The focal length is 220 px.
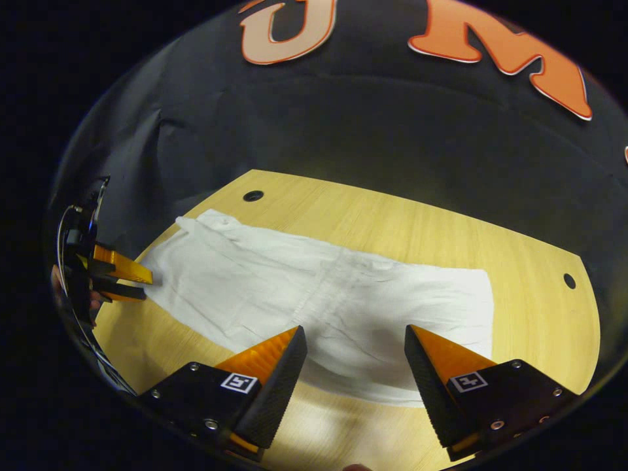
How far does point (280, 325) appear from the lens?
0.776 ft

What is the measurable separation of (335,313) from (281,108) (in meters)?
0.494

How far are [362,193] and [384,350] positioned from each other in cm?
43.4

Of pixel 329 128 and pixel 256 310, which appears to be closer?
pixel 256 310

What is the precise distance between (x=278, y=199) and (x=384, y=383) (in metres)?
0.496

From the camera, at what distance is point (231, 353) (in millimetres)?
227

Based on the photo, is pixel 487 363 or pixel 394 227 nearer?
pixel 487 363

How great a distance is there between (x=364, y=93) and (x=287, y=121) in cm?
20.5

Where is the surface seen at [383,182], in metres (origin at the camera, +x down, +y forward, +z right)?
(-0.145, 0.469, 0.162)

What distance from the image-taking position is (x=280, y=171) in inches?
23.71

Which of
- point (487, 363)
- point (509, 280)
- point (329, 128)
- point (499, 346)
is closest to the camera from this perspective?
point (487, 363)

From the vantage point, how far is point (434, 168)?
0.365 m

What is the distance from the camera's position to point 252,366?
9.1cm

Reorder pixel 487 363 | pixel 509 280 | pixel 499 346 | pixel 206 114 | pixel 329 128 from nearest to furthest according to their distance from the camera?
pixel 487 363
pixel 499 346
pixel 509 280
pixel 329 128
pixel 206 114

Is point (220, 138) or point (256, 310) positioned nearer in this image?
point (256, 310)

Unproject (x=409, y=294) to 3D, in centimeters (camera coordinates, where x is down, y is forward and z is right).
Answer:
(9.4, 25.9, 13.0)

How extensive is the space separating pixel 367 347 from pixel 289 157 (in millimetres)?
528

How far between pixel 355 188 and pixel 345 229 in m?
0.171

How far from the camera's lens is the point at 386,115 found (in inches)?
12.77

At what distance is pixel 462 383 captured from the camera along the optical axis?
49 mm

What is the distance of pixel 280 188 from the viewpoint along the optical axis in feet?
1.896

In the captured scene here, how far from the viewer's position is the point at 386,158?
408mm

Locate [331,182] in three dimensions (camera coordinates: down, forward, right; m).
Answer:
(-0.164, 0.558, 0.046)
